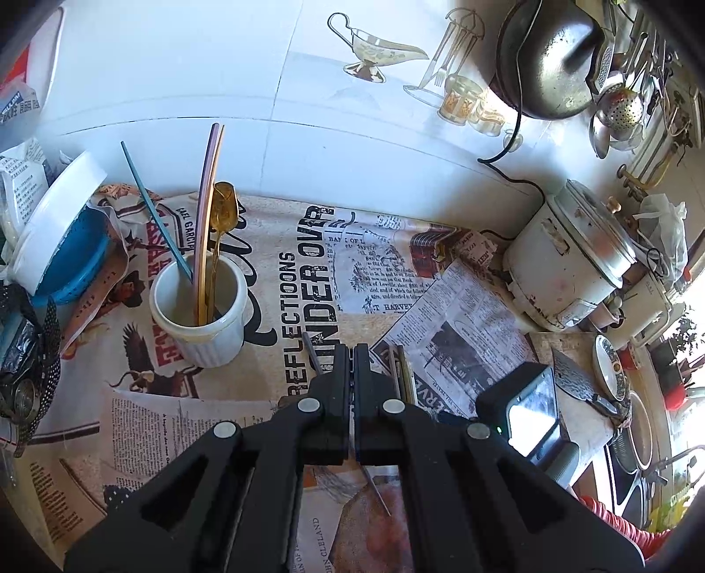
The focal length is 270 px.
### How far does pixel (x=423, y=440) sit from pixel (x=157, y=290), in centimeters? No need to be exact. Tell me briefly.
23 centimeters or so.

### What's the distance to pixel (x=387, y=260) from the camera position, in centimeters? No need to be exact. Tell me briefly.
Close to 45 centimeters.

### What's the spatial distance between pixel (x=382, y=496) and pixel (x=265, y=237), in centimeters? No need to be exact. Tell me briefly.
Looks like 38 centimeters.

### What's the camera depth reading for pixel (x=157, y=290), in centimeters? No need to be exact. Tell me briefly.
The camera is 19 centimeters from pixel (x=157, y=290).

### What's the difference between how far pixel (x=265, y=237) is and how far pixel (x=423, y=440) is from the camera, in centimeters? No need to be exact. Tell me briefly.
Pixel (x=265, y=237) is farther by 33 centimeters.

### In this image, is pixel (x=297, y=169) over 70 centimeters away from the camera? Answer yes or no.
No

